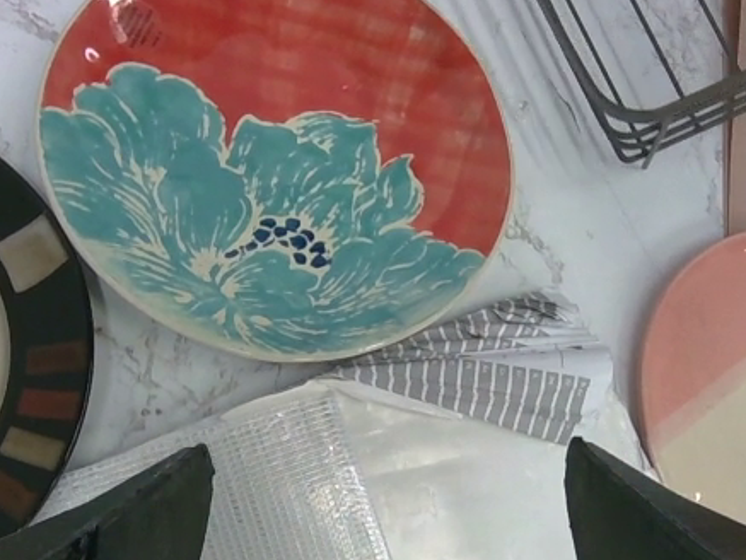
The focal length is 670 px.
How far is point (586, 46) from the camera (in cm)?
39.8
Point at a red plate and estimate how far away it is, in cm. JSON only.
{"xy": [272, 151], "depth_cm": 32.1}
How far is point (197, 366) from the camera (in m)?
0.299
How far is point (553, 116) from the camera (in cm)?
38.0
